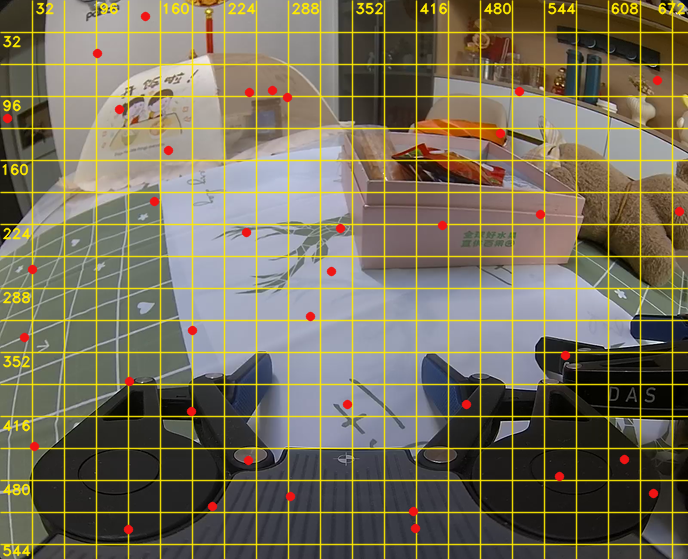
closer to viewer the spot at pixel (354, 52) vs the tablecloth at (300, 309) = the tablecloth at (300, 309)
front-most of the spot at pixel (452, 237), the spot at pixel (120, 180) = the spot at pixel (452, 237)
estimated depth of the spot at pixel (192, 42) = 1238 millimetres
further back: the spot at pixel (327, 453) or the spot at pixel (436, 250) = the spot at pixel (436, 250)
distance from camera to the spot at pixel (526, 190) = 206 millimetres
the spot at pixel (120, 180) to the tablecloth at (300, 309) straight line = 501 millimetres
